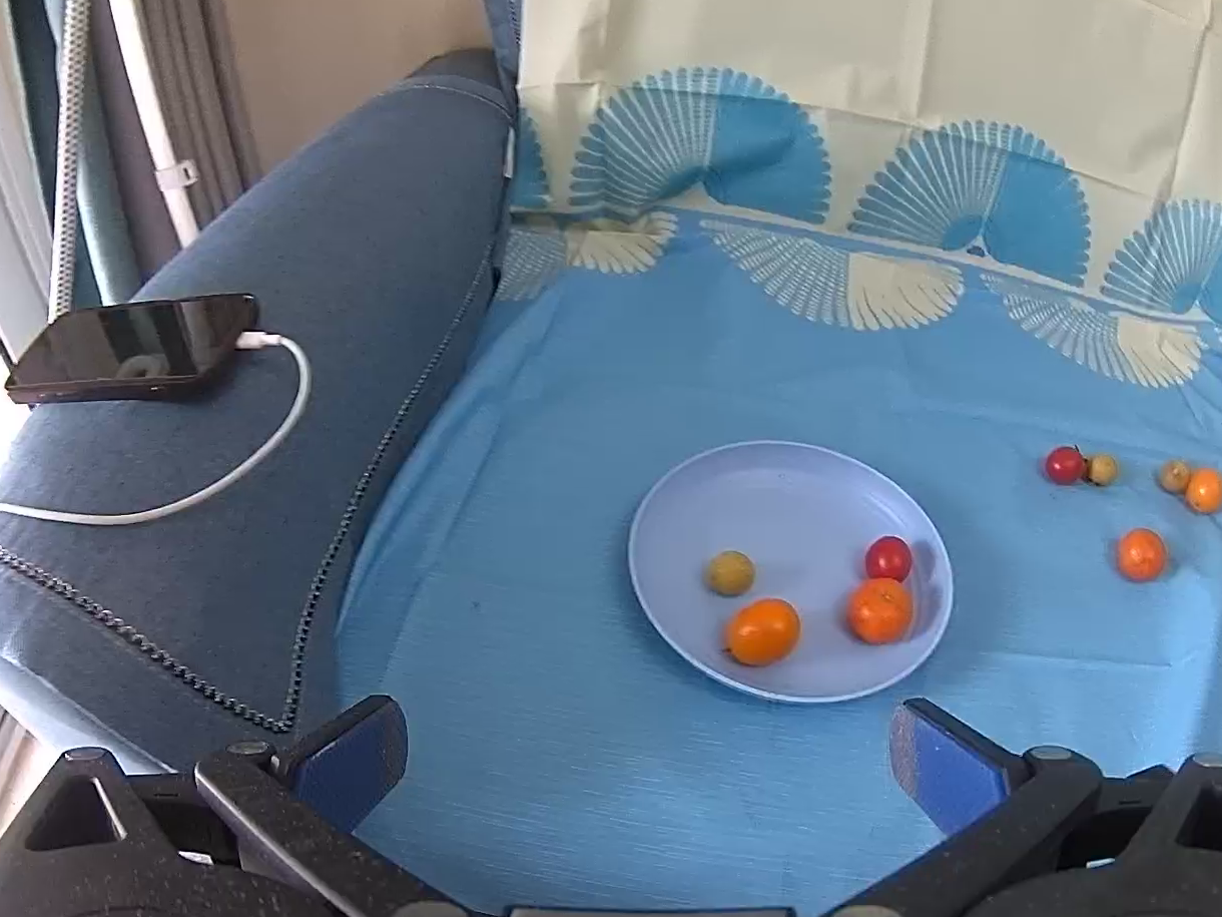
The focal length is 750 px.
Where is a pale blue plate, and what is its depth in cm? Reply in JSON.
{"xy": [774, 476], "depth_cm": 49.4}
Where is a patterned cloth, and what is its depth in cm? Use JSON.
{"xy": [974, 257], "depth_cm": 69.6}
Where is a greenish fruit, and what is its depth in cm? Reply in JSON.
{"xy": [730, 574], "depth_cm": 43.1}
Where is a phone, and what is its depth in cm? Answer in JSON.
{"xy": [132, 347], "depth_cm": 31.7}
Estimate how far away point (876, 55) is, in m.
0.584
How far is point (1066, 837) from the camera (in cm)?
7.8
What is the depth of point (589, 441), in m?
0.521
